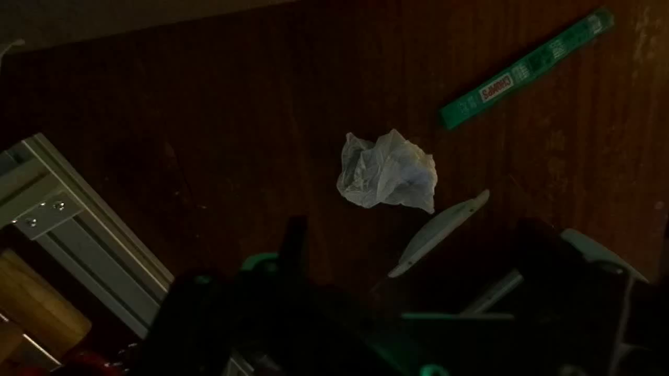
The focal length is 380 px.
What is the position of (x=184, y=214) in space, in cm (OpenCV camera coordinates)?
(-21.6, 3.6, 54.5)

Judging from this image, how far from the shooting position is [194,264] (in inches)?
22.88

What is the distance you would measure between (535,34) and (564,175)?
229 millimetres

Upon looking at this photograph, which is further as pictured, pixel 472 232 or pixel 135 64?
pixel 472 232

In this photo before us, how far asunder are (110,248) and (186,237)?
0.318 ft

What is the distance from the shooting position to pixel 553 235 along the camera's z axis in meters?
0.138

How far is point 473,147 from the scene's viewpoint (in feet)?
1.856

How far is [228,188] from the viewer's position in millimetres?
538

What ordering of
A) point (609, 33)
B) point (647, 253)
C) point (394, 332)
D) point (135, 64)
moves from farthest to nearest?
1. point (647, 253)
2. point (609, 33)
3. point (135, 64)
4. point (394, 332)

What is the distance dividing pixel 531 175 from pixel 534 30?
213mm

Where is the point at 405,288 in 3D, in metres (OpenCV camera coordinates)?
(0.119, 0.170, 0.661)

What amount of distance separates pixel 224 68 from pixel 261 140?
102 millimetres

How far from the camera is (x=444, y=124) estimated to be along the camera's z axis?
21.41 inches

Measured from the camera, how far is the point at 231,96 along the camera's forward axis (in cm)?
48.9

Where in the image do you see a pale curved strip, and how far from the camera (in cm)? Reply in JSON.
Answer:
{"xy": [439, 235], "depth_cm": 57.1}

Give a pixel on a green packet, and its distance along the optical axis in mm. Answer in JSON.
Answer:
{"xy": [525, 70], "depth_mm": 519}

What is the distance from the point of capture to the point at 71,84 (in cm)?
45.7

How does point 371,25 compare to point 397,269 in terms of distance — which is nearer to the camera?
point 371,25

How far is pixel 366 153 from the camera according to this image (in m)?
0.533
